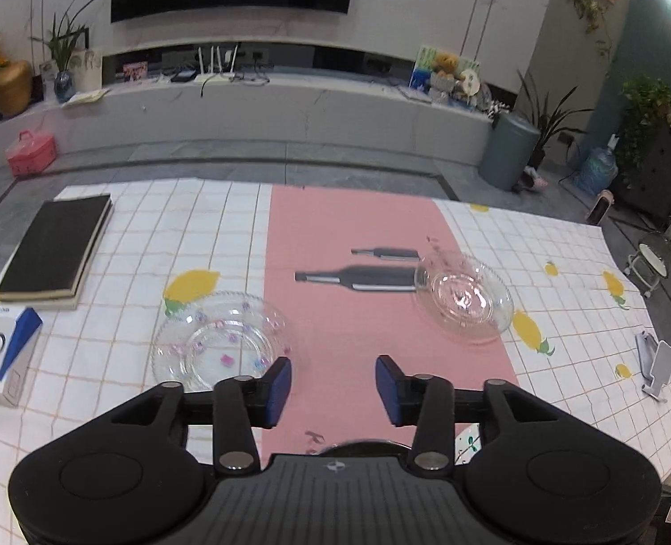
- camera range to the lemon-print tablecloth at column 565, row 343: 15 in
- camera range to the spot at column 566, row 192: 72 in
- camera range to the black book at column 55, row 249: 13 in
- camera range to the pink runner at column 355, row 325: 14 in
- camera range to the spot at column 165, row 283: 14 in
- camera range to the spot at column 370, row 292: 15 in
